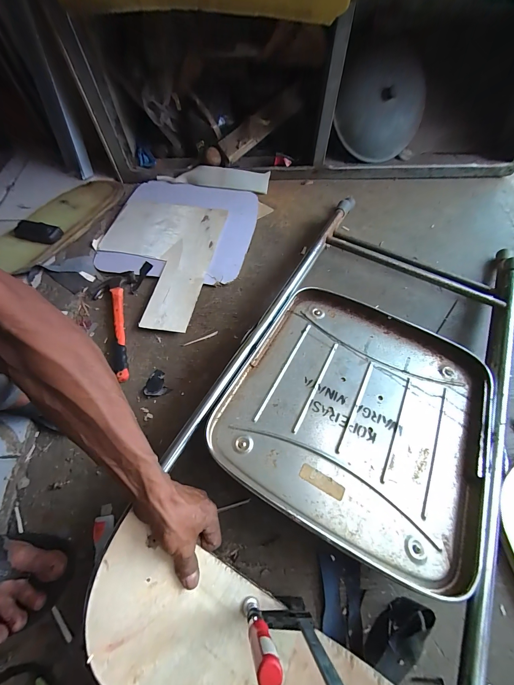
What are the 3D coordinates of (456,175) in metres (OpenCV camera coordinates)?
(0.629, -0.525, 0.869)

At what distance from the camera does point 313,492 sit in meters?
0.377

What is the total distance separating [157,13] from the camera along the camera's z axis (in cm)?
53.0

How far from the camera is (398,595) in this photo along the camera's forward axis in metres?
0.380

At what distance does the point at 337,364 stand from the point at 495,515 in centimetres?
28.2

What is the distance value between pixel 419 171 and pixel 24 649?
133.5 centimetres

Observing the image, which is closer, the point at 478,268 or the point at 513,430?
the point at 513,430

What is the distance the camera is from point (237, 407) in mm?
438

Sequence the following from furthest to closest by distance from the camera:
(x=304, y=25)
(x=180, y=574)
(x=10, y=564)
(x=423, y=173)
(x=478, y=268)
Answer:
(x=423, y=173), (x=478, y=268), (x=304, y=25), (x=10, y=564), (x=180, y=574)

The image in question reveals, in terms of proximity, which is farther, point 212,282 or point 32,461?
point 212,282

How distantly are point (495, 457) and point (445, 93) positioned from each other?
0.994 meters

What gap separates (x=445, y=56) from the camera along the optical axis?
0.757 metres

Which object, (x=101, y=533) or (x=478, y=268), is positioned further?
(x=478, y=268)

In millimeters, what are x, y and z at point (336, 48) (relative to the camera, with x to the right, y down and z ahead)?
(183, -673, 631)

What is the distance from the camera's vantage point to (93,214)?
722 millimetres

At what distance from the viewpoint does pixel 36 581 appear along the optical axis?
0.378 m

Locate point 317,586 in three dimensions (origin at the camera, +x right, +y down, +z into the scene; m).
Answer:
(0.085, 0.342, 0.386)

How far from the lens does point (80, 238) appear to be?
2.267 ft

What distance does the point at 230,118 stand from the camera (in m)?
0.801

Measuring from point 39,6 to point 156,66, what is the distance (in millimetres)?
248

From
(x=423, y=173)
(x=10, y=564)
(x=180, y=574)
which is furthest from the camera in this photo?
(x=423, y=173)

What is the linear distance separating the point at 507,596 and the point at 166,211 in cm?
97.2

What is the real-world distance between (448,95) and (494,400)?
0.901m
